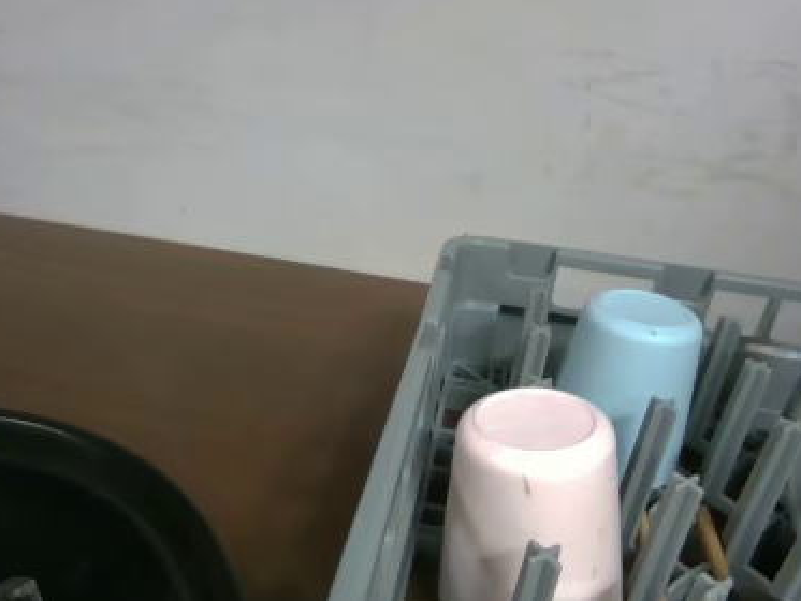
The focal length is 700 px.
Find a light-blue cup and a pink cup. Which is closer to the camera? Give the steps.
Light-blue cup: at (630, 363), depth ≈ 32.8 cm
Pink cup: at (535, 462), depth ≈ 23.7 cm
Depths: 23.7 < 32.8
Closer: pink cup
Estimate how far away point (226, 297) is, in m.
0.581
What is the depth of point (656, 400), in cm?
31.8
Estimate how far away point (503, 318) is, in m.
0.456
